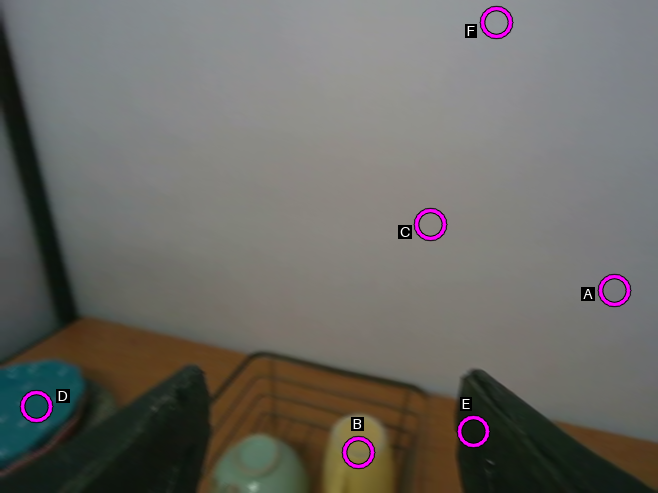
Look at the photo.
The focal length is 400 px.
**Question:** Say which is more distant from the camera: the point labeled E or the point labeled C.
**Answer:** The point labeled C

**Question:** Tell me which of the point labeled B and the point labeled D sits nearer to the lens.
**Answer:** The point labeled B

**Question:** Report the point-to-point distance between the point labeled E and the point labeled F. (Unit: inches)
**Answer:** About 20.0 in

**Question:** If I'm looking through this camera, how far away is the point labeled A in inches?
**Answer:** About 20.6 in

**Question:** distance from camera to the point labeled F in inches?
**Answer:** About 18.2 in

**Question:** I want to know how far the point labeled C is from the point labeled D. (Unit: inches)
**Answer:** About 23.5 in

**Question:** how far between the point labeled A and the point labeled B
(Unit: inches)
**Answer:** About 15.5 in

